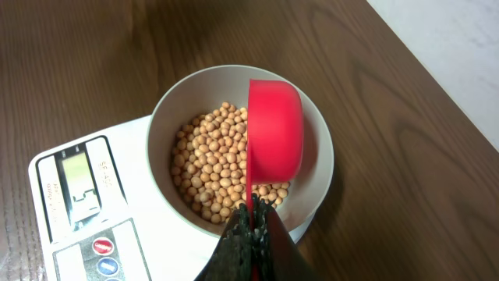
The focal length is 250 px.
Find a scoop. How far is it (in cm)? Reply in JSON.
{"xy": [274, 140], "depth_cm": 12.7}
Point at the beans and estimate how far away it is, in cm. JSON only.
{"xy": [210, 168], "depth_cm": 18.4}
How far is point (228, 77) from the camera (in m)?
0.19
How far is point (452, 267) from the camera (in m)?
0.24
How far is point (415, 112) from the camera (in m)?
0.32
